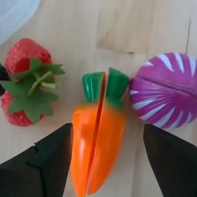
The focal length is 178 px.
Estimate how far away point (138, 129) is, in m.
0.15
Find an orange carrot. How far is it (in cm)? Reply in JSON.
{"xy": [96, 136], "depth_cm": 11.5}
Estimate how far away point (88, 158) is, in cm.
11.4
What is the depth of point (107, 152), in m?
0.12
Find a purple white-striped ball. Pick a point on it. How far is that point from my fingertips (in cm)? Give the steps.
Where the fingertips would meet: pixel (109, 131), depth ≈ 11.0 cm
Purple white-striped ball: pixel (170, 90), depth ≈ 10.8 cm
Forward = object depth - fingertip depth = 10.8 - 11.0 = -0.2 cm
Right of the fingertips ≈ 3.7 cm
Down from the fingertips ≈ -2.6 cm
Straight-line distance = sqrt(forward^2 + right^2 + down^2) = sqrt((-0.2)^2 + 3.7^2 + (-2.6)^2) = 4.5 cm
